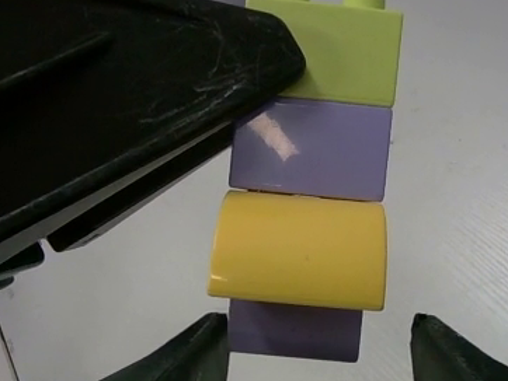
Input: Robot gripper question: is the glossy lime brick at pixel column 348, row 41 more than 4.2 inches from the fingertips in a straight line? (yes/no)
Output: No
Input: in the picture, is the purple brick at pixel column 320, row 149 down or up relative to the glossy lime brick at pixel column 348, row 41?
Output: Down
